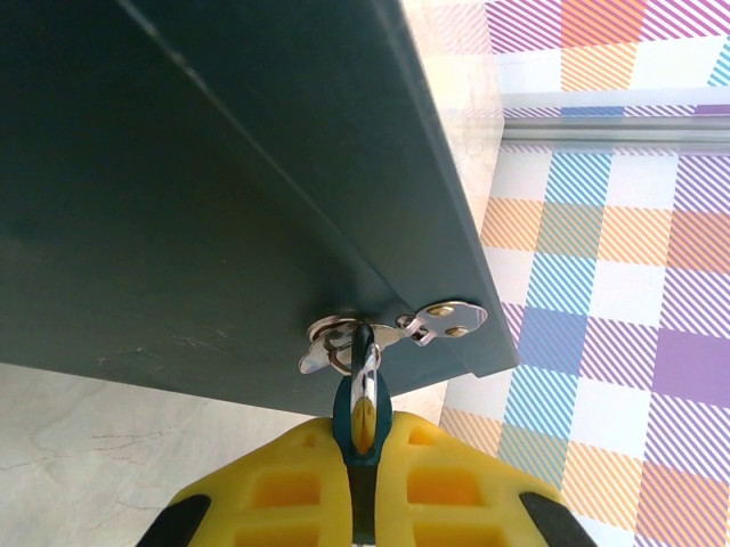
[INFO] spatial distance the padlock seen at (365, 402) to the box seen at (171, 171) (centimetres): 4.8
[INFO] the padlock seen at (365, 402) vs the box seen at (171, 171) closest: box
[INFO] pixel (416, 207) distance to camera (centimetres): 6.6
[INFO] pixel (237, 451) depth estimate (centimetres): 22.7
[INFO] distance camera to pixel (347, 285) (centimetres): 8.4
[INFO] measured depth of pixel (663, 271) (centimetres): 62.3
[INFO] distance camera to pixel (680, 397) (centimetres): 57.2
[INFO] viewer distance to pixel (526, 466) (centimetres): 61.7
